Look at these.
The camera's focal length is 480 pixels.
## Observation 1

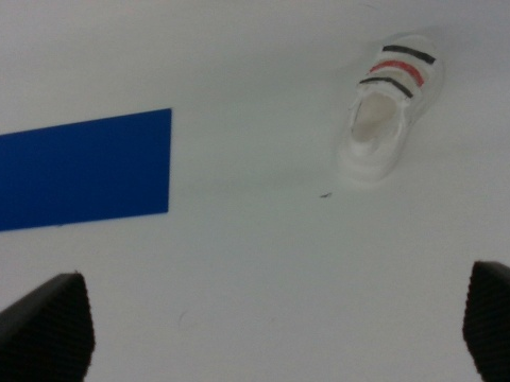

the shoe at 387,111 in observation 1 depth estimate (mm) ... 363
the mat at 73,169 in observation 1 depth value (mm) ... 455
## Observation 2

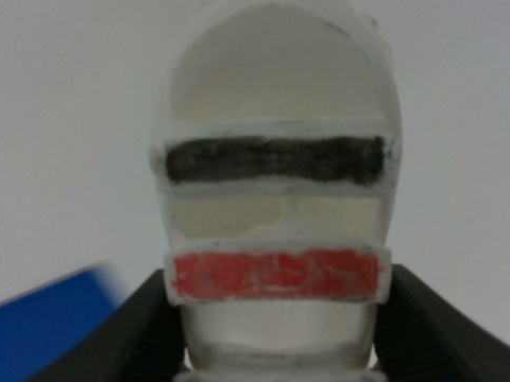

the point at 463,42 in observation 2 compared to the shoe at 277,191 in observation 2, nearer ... shoe at 277,191 in observation 2
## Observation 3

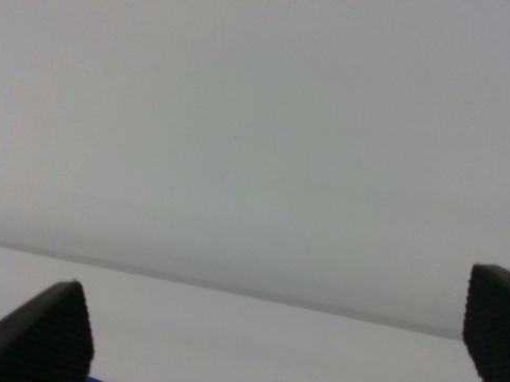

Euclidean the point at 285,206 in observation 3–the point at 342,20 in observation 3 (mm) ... 256
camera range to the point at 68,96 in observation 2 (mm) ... 225
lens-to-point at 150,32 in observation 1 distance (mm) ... 496
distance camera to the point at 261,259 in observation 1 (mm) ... 381
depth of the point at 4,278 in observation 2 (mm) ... 255
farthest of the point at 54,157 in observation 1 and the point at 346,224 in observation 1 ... point at 54,157 in observation 1
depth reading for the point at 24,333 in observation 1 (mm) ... 91
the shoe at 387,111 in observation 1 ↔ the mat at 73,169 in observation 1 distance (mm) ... 289
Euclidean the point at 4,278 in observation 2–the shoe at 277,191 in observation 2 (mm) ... 217
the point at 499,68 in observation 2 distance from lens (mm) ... 195
